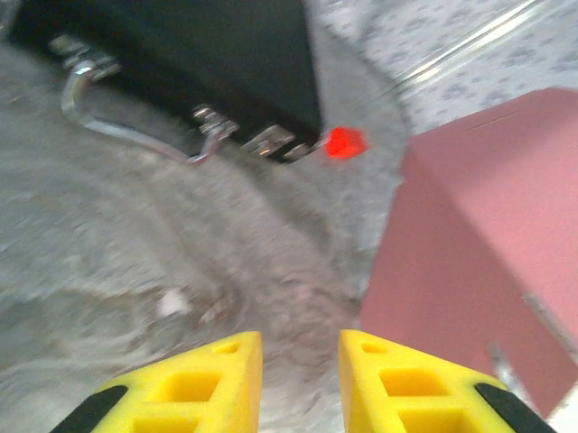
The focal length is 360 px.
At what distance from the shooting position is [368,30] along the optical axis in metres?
0.658

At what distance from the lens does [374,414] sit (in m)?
0.056

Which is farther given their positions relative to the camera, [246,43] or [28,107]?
[246,43]

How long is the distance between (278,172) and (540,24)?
2.175 feet

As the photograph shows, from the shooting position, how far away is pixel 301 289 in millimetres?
329

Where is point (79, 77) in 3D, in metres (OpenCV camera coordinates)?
(-0.126, -0.083, 0.207)

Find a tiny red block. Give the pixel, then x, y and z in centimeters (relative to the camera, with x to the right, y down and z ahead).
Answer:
(342, 142), at (6.1, -9.4, 44.2)

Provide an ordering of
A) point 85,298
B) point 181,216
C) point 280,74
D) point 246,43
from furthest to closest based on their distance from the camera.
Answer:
point 280,74 → point 246,43 → point 181,216 → point 85,298

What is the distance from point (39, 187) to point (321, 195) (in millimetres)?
275

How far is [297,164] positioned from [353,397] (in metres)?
0.335

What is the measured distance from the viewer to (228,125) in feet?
0.924

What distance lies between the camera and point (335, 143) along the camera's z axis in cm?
44.5

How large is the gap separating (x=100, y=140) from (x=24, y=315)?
11.5cm

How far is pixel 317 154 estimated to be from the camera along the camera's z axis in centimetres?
43.2

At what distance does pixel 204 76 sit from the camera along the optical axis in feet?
0.786

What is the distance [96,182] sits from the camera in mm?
220

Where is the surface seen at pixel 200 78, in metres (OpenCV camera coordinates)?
(-0.063, -0.094, 0.240)

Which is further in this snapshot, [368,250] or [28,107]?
[368,250]
